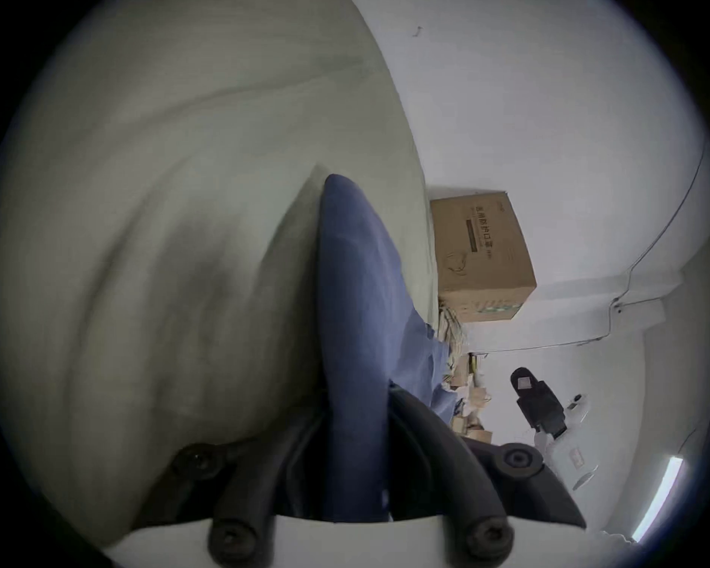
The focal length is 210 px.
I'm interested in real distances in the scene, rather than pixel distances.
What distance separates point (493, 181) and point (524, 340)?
2.870m

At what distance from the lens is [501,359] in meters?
2.708

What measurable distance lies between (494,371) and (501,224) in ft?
9.067

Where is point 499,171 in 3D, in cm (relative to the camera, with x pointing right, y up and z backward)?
(76.9, 60.5, -87.3)

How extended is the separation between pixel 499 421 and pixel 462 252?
2.916 m

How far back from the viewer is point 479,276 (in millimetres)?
877

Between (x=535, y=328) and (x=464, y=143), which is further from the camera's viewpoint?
(x=535, y=328)

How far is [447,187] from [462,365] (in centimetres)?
156.7

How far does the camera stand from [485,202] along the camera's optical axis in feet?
3.357

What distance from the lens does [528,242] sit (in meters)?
1.257

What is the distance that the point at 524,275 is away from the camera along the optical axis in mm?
782

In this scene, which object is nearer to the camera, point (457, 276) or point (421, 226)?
point (421, 226)

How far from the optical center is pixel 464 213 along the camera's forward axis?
3.430ft

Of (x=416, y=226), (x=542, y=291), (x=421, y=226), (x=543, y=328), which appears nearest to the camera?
(x=416, y=226)

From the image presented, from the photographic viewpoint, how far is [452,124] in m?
0.714

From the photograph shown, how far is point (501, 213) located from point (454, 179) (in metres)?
0.317

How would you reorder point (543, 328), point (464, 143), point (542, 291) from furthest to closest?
point (543, 328) → point (542, 291) → point (464, 143)

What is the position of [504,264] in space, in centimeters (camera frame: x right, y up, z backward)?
(69.7, 9.4, -84.5)

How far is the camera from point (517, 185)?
90.8cm

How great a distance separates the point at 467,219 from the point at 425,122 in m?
0.549

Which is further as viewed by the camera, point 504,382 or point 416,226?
point 504,382

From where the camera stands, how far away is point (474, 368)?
2553mm

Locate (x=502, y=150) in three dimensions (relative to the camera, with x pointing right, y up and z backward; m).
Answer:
(0.719, 0.661, -0.750)
